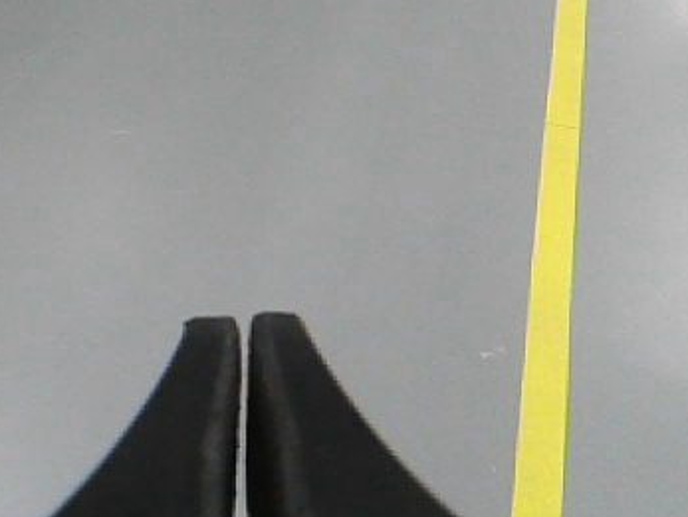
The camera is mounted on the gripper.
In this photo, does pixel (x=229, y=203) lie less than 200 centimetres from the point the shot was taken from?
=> Yes.
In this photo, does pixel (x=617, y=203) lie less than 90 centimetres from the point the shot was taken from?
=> No.
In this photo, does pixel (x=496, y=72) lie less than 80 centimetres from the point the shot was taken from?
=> No.
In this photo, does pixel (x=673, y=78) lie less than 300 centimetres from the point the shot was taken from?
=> Yes.
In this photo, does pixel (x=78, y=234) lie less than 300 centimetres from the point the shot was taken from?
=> Yes.
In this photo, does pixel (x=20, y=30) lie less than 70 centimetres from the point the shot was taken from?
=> No.
